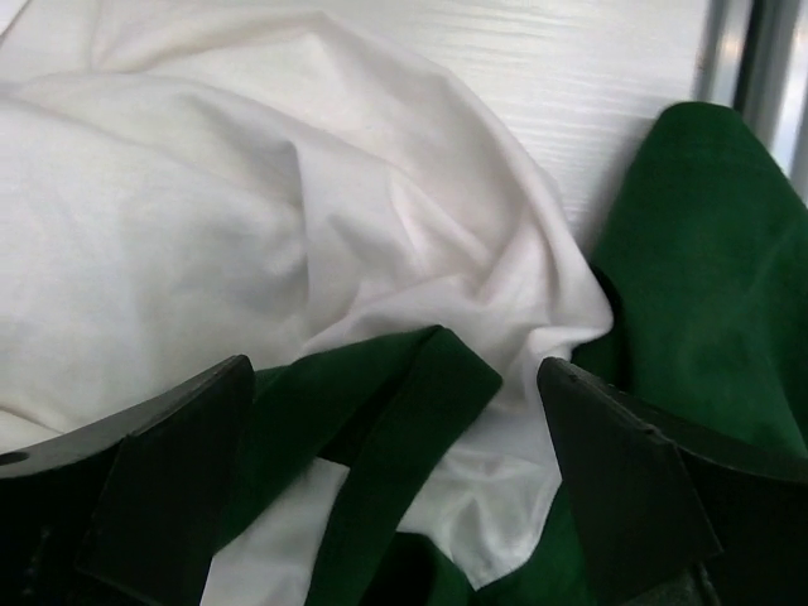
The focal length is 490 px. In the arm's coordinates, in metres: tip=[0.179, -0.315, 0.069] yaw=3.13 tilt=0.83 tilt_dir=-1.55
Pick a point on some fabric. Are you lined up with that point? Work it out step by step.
Fabric: at (236, 177)
Going straight down, the gripper lands at: (402, 361)
Gap right in the picture ~ -0.063 m
Gap up in the picture ~ 0.065 m
Picture right, in the arm's axes = (cos(yaw), sin(yaw)) = (cos(3.13), sin(3.13)) = (-1.000, 0.012)
Picture up, in the arm's axes = (-sin(yaw), cos(yaw)) = (-0.012, -1.000)
Move = gap right * picture right + gap up * picture up = -0.063 * (-1.000, 0.012) + 0.065 * (-0.012, -1.000) = (0.062, -0.066) m
Goal = tip + move = (0.179, -0.315) + (0.062, -0.066) = (0.241, -0.381) m
Distance to move = sqrt(0.062**2 + (-0.066)**2) = 0.091 m
Lined up (within 0.02 m)? 0.091 >= 0.02, so no
